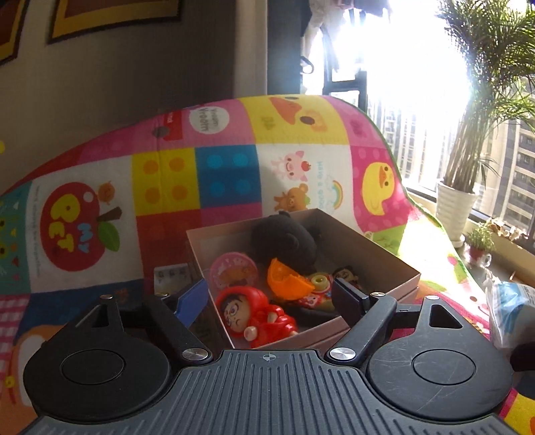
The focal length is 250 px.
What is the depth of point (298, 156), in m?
0.423
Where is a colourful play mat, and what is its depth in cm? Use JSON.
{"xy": [167, 187], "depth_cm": 34.2}
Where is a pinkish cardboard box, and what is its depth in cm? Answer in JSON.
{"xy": [385, 268], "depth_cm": 25.7}
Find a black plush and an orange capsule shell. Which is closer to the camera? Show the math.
Black plush: at (284, 241), depth ≈ 27.8 cm
Orange capsule shell: at (288, 281), depth ≈ 24.7 cm
Comparison: 24.7 < 27.8
Closer to the camera: orange capsule shell
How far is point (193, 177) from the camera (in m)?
0.357
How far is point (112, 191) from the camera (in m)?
0.311
